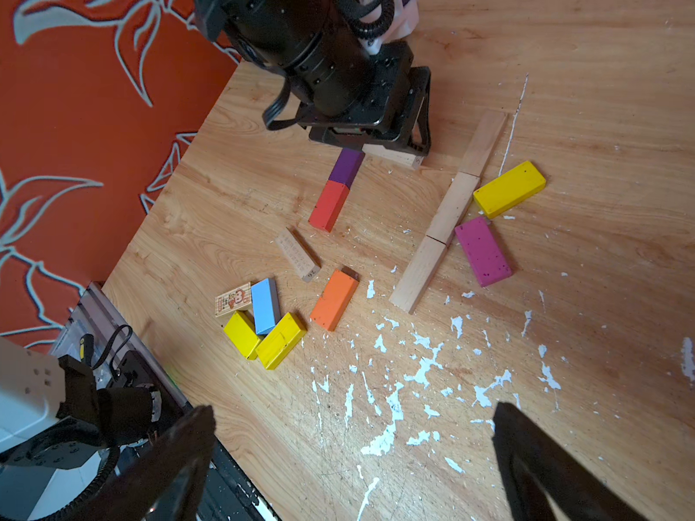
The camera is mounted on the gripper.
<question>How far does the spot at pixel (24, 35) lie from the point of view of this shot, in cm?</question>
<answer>40.8 cm.</answer>
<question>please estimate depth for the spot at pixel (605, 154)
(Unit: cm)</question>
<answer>26.9 cm.</answer>
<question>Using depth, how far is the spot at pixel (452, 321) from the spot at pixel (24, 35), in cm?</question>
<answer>66.1 cm.</answer>
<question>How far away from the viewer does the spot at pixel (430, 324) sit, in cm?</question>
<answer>29.1 cm.</answer>
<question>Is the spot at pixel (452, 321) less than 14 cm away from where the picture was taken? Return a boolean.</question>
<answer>False</answer>
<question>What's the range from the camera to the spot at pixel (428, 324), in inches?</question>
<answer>11.5 in.</answer>
